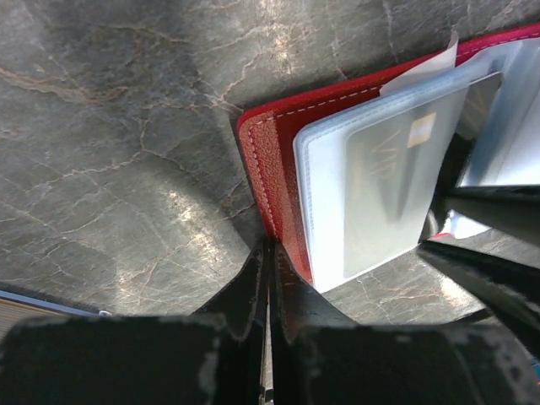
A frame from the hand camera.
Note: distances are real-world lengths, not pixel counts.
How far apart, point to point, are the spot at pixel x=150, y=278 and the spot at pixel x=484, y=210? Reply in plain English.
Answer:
The spot at pixel x=150, y=278 and the spot at pixel x=484, y=210 sit about 13.1 cm from each other.
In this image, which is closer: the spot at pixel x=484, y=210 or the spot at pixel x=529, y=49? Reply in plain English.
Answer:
Of the spot at pixel x=484, y=210 and the spot at pixel x=529, y=49, the one in front from the camera's view is the spot at pixel x=529, y=49.
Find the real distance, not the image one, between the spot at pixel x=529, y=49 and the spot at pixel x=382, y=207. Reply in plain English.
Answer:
The estimated distance from the spot at pixel x=382, y=207 to the spot at pixel x=529, y=49 is 6.5 cm.
